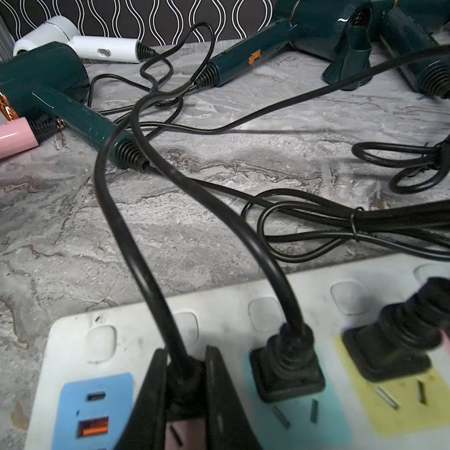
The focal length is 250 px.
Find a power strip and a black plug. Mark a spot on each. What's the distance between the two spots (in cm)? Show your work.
Power strip: pixel (434, 410), depth: about 9.5 cm
Black plug: pixel (386, 345), depth: about 10.1 cm
Gap in the image plane: about 2.4 cm
Depth gap = 10.1 - 9.5 = 0.6 cm
Straight-line distance = sqrt(gap in the image plane^2 + depth gap^2) = sqrt(2.4^2 + 0.6^2) = 2.5 cm
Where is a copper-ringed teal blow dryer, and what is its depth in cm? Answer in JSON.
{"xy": [39, 83], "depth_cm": 31.3}
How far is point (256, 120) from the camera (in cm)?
27.9
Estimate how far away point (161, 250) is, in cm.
18.7
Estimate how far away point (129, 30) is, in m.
0.522
